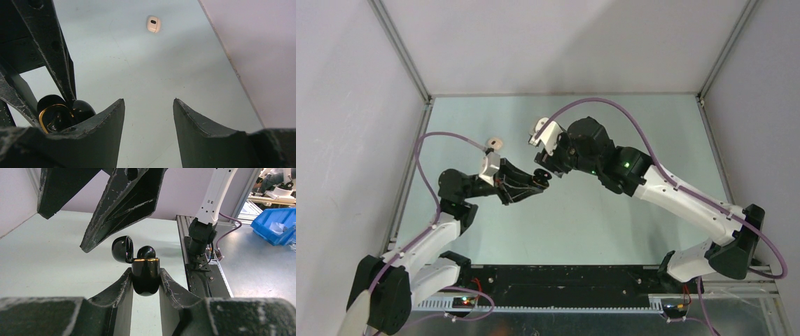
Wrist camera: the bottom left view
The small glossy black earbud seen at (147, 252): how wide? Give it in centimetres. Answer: 1.4cm
